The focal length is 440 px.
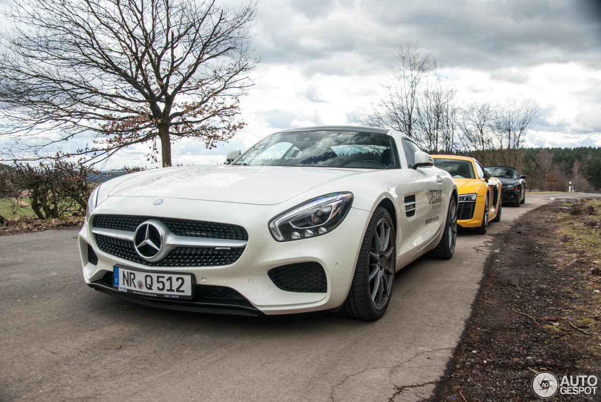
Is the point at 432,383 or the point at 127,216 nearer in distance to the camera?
the point at 432,383

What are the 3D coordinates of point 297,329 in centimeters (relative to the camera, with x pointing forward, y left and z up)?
(271, 2, -79)

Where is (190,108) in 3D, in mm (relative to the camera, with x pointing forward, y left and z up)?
(14227, 3540, 3002)

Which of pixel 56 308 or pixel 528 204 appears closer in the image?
pixel 56 308

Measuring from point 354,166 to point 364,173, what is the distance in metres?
0.54

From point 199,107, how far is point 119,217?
12.3 m

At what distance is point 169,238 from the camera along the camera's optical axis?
250 cm

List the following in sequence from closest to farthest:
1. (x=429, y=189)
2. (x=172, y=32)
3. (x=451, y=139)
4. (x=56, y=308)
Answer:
(x=56, y=308), (x=429, y=189), (x=172, y=32), (x=451, y=139)

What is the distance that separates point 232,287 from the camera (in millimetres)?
2443

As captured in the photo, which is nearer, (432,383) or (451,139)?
(432,383)

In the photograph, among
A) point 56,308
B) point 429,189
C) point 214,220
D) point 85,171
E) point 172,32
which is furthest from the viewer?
point 172,32

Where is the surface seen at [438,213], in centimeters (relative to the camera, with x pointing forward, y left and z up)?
(465, -146, -13)

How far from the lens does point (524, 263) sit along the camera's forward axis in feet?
16.0

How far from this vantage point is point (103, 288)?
2777 millimetres

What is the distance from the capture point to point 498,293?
3.65m

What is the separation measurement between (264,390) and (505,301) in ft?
7.47

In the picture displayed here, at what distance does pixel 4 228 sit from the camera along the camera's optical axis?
306 inches

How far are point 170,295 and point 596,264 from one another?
4.27 m

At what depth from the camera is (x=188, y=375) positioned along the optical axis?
2.07 m

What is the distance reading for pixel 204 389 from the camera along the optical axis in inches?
76.6

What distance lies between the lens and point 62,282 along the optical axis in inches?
147

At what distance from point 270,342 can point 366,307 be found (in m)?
0.64

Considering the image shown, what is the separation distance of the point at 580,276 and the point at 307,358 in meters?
3.20
